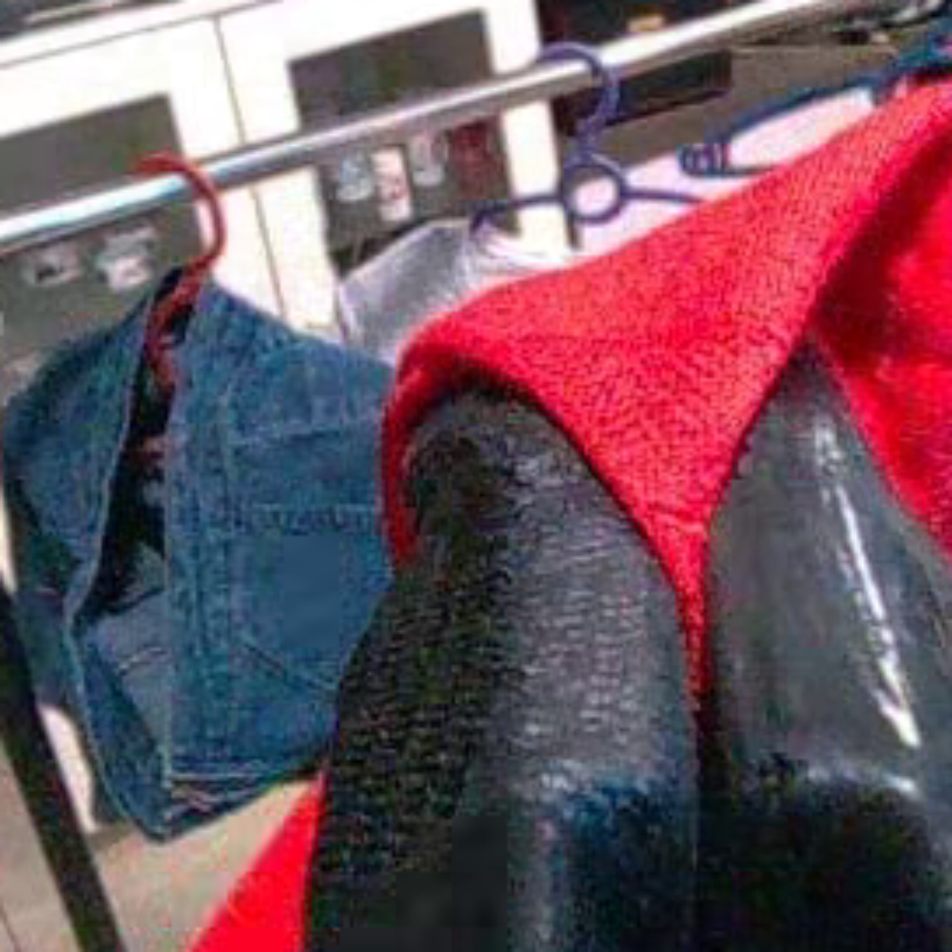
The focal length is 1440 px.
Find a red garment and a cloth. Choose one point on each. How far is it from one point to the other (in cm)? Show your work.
Red garment: at (894, 253), depth ≈ 10.2 cm
Cloth: at (201, 579), depth ≈ 71.2 cm
Gap across the image ≈ 24.0 cm
Depth gap = 71.2 − 10.2 = 61.0 cm
Straight-line distance = √(gap across the image² + depth gap²) = √(24.0² + 61.0²) = 65.6 cm
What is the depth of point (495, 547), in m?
0.066
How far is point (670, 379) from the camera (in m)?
0.075
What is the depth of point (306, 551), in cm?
72.0
